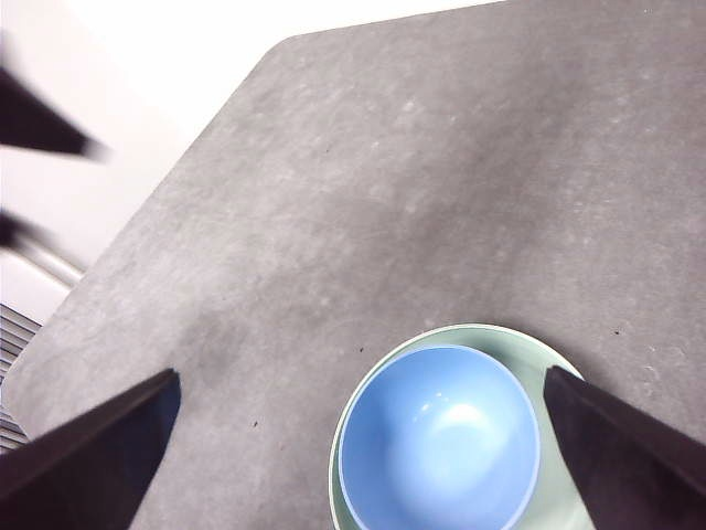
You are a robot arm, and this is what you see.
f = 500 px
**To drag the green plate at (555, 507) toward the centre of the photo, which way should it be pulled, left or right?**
Left.

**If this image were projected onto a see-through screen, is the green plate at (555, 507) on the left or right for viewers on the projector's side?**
Right.

